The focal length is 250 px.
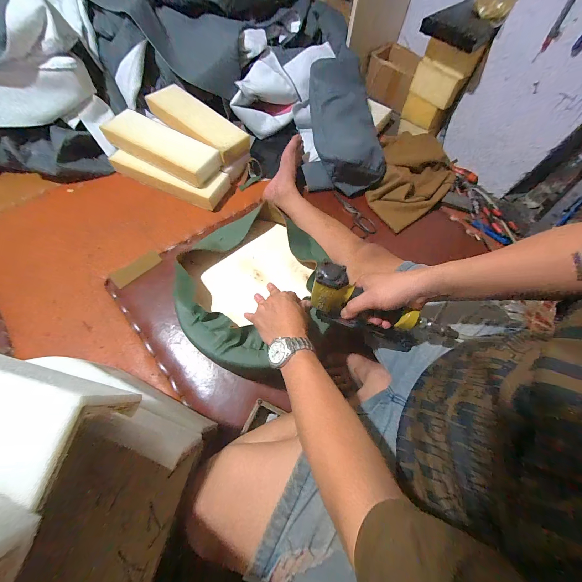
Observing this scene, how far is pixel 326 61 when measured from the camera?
2.807 feet

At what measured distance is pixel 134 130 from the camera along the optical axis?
77.2 cm

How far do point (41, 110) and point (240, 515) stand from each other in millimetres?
1103

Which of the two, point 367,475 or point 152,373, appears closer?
point 367,475

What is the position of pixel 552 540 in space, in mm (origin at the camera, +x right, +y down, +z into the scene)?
(159, 151, 154)

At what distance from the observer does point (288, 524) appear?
315 millimetres

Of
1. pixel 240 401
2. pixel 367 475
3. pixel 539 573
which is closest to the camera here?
pixel 539 573

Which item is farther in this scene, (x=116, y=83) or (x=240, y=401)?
(x=116, y=83)

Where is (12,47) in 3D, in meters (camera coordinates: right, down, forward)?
(-0.692, -0.604, 0.629)

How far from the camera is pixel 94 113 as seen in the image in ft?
2.592

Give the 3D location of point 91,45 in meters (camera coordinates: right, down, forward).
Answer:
(-0.628, -0.772, 0.796)

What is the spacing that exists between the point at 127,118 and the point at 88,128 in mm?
125

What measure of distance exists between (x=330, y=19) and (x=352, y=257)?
975 millimetres

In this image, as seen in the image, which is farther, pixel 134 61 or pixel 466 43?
pixel 134 61

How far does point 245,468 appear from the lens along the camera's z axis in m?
0.364

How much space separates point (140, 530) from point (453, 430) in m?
0.478

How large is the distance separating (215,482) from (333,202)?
80.5 centimetres

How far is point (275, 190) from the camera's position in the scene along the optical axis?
0.789 meters

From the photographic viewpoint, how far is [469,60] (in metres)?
0.722

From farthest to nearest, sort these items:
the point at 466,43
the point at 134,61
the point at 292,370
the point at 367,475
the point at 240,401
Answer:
the point at 134,61
the point at 466,43
the point at 240,401
the point at 292,370
the point at 367,475

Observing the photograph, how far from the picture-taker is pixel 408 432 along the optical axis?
1.141 ft

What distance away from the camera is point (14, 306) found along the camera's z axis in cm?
64.6

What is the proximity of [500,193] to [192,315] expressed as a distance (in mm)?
1081
